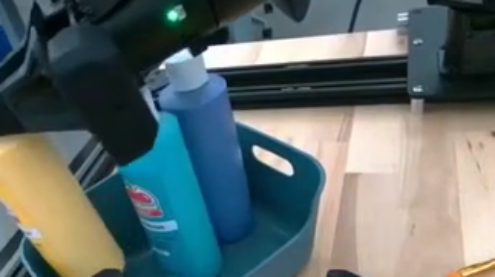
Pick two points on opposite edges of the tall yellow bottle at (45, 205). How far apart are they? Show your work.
Physical size ~ 4.7 cm
Endpoints: (19, 226), (76, 181)
Size in pixels = sqrt((76 - 19)**2 + (226 - 181)**2) = 73 px
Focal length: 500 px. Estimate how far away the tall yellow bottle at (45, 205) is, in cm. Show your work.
Distance = focal length * physical size / size in pixels = 500 * 4.7 / 73 = 32.2 cm
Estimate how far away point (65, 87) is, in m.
0.211
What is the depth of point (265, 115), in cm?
56.1
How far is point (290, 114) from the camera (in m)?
0.552
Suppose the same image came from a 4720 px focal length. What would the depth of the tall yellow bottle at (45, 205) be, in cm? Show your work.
Distance = focal length * physical size / size in pixels = 4720 * 4.7 / 73 = 303.9 cm
